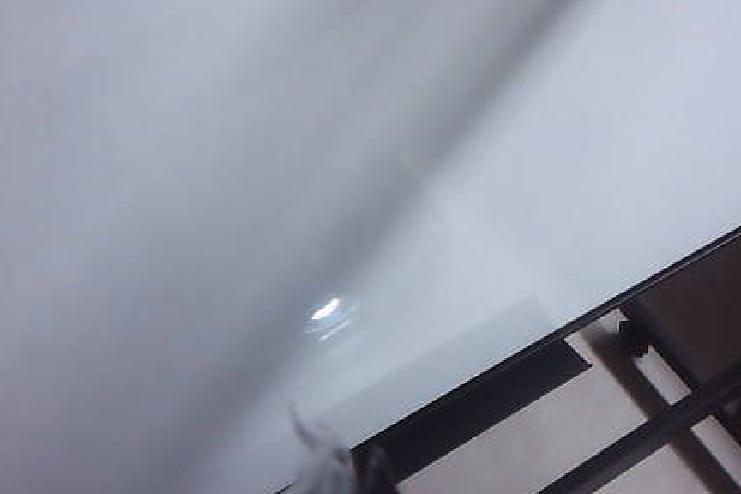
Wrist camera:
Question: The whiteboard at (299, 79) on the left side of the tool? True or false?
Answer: true

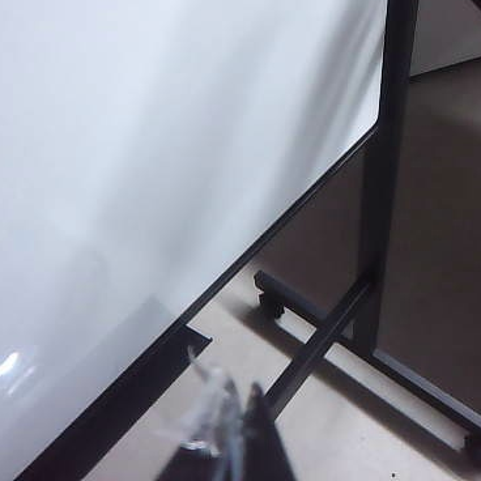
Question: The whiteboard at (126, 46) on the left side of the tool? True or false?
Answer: true

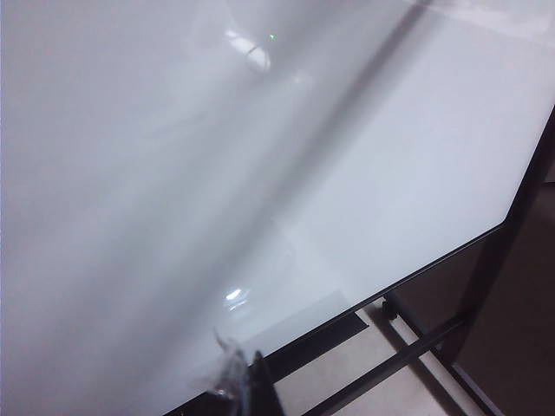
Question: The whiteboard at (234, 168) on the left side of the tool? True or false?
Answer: true

